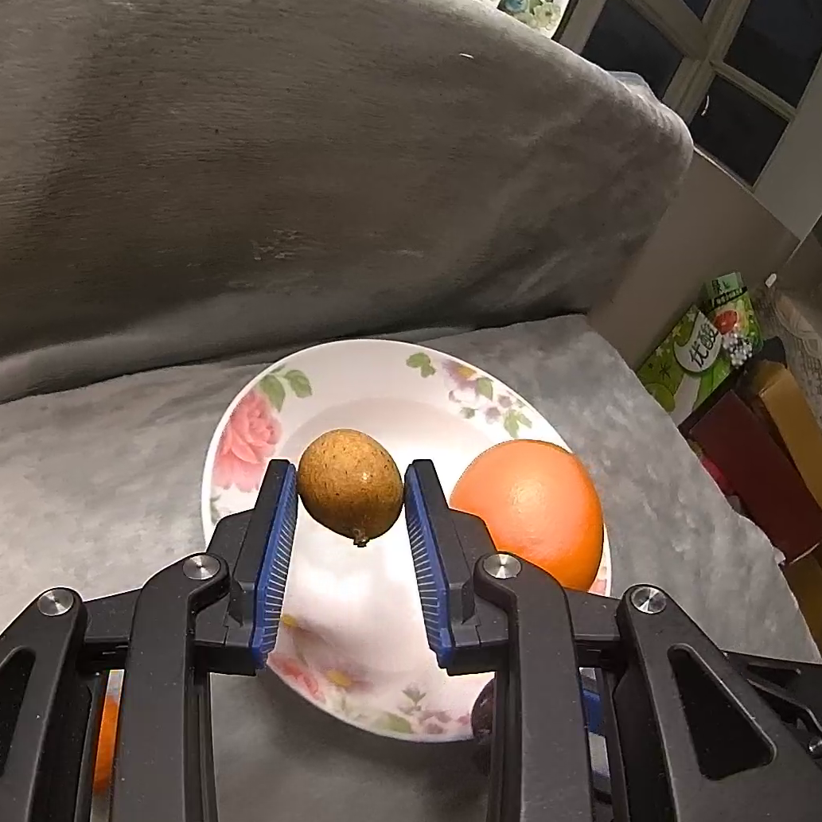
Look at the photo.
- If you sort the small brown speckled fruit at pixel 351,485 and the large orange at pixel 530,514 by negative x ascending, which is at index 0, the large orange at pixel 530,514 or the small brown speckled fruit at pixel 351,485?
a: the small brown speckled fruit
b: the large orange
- b: the large orange
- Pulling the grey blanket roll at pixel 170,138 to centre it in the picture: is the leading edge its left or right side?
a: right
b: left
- a: right
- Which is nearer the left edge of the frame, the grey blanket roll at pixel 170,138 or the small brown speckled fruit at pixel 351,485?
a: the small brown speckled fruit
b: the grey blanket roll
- b: the grey blanket roll
